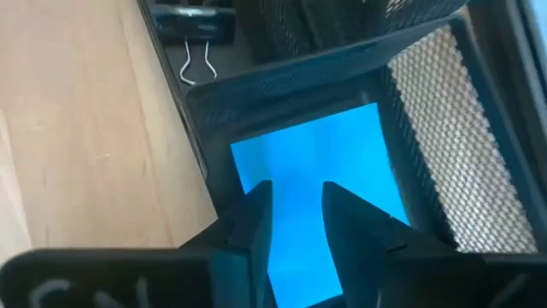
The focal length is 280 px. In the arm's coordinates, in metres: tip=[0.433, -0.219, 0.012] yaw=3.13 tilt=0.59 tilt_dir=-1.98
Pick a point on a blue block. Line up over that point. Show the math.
Blue block: pixel (316, 162)
Where the gripper would land: (294, 200)
Offset right in the picture ≈ 0.010 m
Offset up in the picture ≈ 0.015 m
Picture right, in the arm's axes = (cos(yaw), sin(yaw)) = (cos(3.13), sin(3.13)) = (-1.000, 0.012)
Picture up, in the arm's axes = (-sin(yaw), cos(yaw)) = (-0.012, -1.000)
Move = offset right × picture right + offset up × picture up = 0.010 × (-1.000, 0.012) + 0.015 × (-0.012, -1.000) = (-0.010, -0.015) m
New position = tip + move = (0.433, -0.219) + (-0.010, -0.015) = (0.423, -0.234) m
Length of the move = √((-0.010)² + (-0.015)²) = 0.018 m
Already lined up (within 0.02 m)? 0.018 < 0.02, so yes
